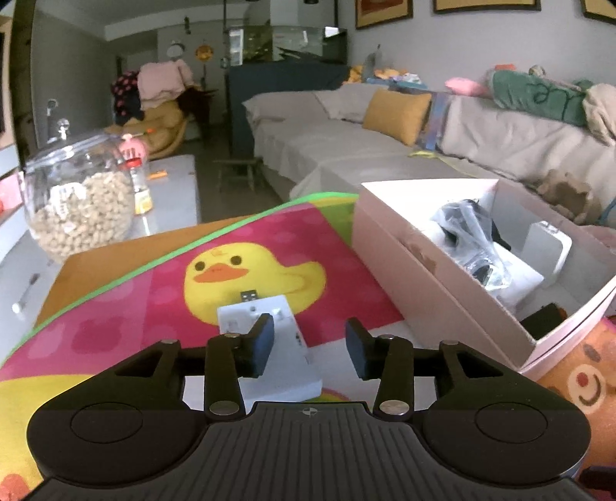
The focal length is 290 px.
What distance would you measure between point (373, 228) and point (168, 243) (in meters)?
0.23

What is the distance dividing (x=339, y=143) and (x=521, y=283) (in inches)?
41.82

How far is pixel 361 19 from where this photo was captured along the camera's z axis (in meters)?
1.68

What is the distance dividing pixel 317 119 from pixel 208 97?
2.33 m

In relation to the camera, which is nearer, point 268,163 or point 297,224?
point 297,224

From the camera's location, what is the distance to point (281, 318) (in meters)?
0.18

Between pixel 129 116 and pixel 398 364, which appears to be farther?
pixel 129 116

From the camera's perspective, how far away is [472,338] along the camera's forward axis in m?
0.13

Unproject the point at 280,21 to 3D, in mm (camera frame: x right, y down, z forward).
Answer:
(-302, -2466, 2299)

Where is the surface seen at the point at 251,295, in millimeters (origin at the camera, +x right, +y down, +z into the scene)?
(-45, 32, 219)

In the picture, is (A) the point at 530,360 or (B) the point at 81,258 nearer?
(A) the point at 530,360

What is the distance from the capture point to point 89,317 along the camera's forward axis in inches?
7.29

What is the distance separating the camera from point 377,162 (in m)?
0.90

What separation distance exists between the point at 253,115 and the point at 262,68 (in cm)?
40.6

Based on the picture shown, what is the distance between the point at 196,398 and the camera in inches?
5.58

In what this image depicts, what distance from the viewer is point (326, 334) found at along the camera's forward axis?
19.1cm

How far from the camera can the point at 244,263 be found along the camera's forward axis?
261mm
